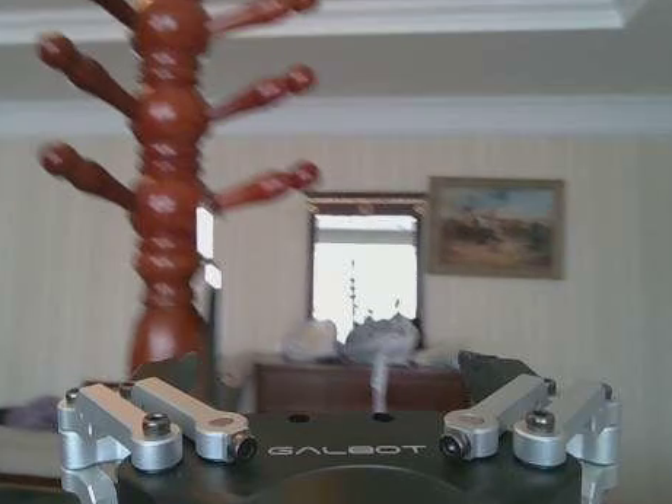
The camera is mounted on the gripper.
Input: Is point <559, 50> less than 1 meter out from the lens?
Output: Nope.
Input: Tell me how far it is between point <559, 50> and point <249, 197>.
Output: 2.80 meters.
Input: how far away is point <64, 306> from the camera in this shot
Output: 3.70 meters.
